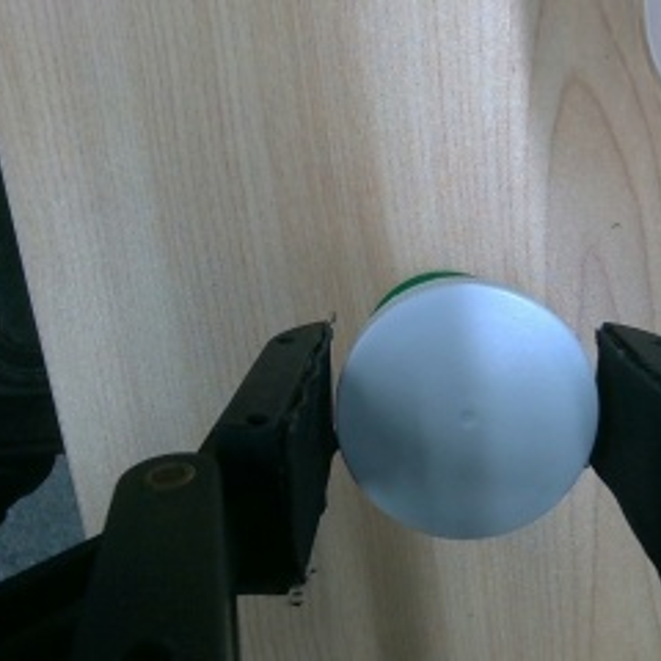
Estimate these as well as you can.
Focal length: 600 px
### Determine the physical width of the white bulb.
3.7 cm

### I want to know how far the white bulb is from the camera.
8.3 cm

